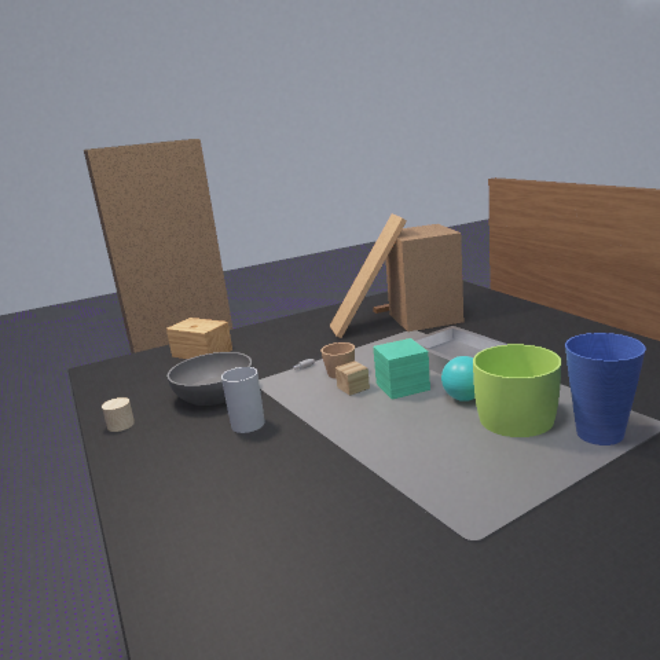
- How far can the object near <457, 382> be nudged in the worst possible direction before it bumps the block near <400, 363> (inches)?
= 0.9
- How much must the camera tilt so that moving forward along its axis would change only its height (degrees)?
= 71
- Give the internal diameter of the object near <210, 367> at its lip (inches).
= 4.4
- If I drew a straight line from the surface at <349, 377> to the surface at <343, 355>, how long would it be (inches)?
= 2.1
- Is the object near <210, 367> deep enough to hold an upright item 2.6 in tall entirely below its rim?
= no
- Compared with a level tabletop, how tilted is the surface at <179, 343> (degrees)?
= 90
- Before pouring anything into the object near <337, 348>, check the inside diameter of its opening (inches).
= 1.7
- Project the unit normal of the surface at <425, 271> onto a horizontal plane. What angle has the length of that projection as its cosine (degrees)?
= 0
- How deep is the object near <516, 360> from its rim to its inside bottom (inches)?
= 2.8
